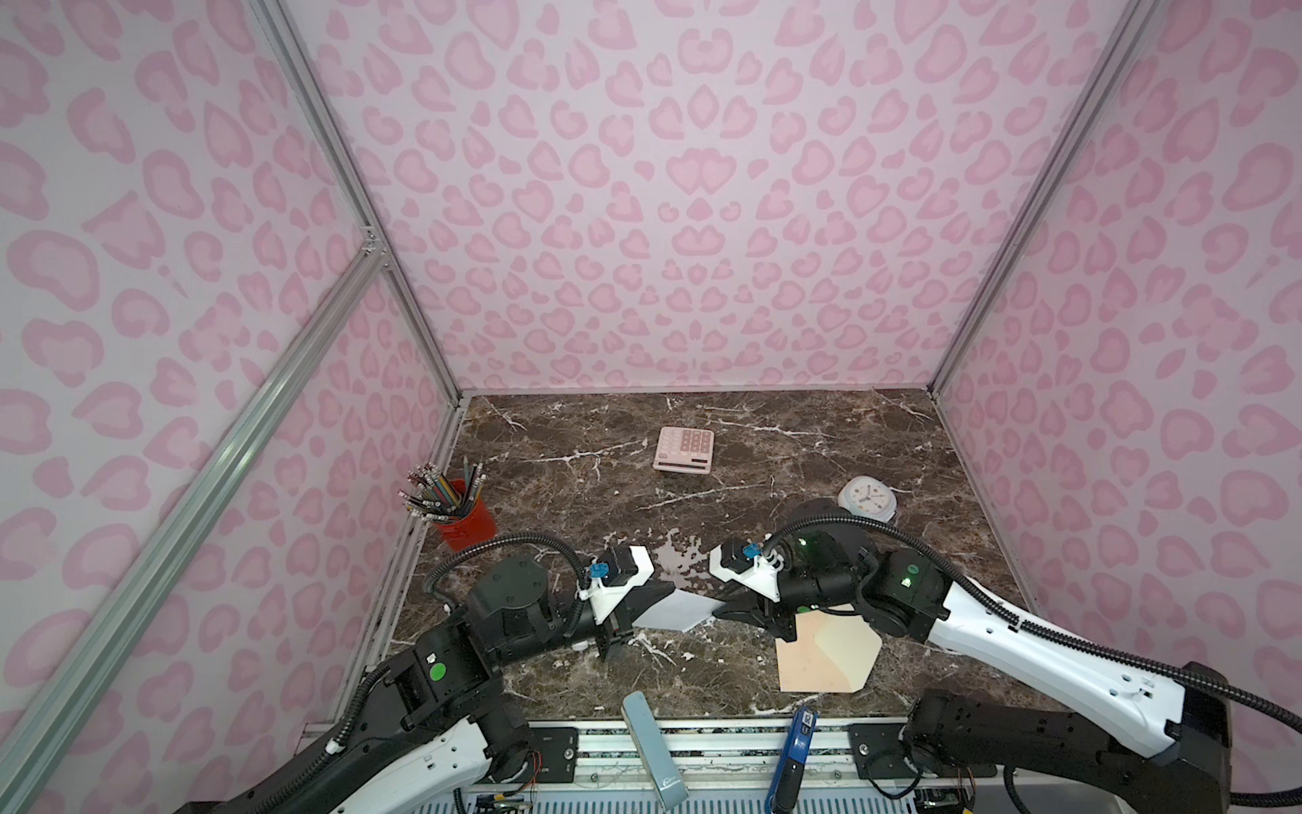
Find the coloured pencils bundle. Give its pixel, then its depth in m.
(430, 494), 0.864 m
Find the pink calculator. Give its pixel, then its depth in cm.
(683, 450), 109.3 cm
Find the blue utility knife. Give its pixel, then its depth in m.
(789, 772), 0.720 m
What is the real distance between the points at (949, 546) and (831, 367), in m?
0.478
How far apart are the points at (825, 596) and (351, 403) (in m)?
0.848
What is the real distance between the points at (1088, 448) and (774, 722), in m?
0.686
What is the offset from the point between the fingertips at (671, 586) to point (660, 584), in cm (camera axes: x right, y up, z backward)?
-1.3, 0.7, 1.7
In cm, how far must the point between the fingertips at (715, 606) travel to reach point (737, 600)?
5.7
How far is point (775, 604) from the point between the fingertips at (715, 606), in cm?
10.6
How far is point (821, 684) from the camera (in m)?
0.809
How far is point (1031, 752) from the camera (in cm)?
53.3
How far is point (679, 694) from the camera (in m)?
0.807
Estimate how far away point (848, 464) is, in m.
1.094
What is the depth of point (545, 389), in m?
1.268
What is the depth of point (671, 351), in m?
1.183
